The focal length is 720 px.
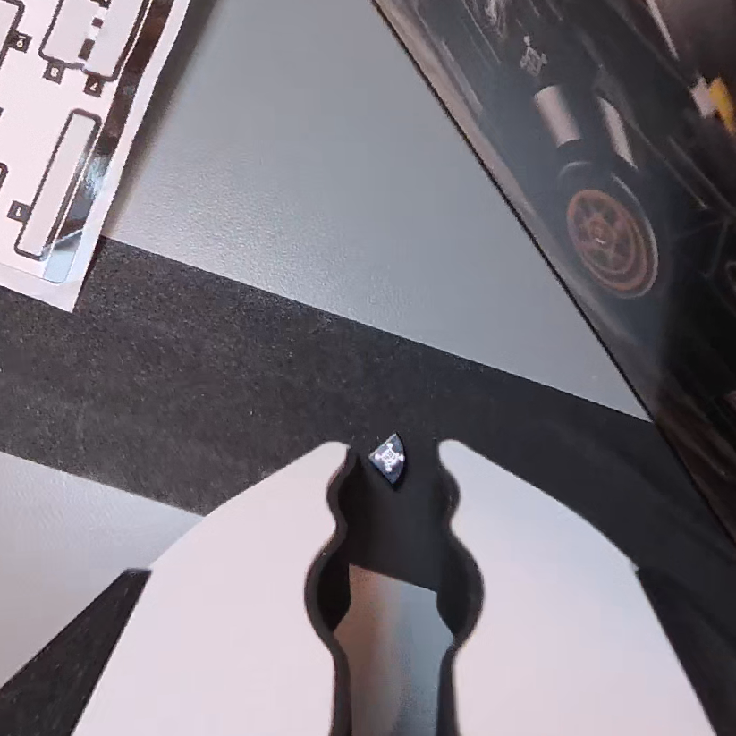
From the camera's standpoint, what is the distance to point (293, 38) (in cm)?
17.3

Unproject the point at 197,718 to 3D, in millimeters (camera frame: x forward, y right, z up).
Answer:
(70, -18, -37)

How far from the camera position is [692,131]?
0.294 feet

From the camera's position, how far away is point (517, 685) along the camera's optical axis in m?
0.073

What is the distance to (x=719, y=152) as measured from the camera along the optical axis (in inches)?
3.41

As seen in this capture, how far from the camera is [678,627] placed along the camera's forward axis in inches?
3.16

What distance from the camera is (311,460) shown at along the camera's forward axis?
11.9cm

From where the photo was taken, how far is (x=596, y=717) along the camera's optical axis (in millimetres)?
68

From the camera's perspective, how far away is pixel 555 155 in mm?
127

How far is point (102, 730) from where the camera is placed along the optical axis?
69 mm
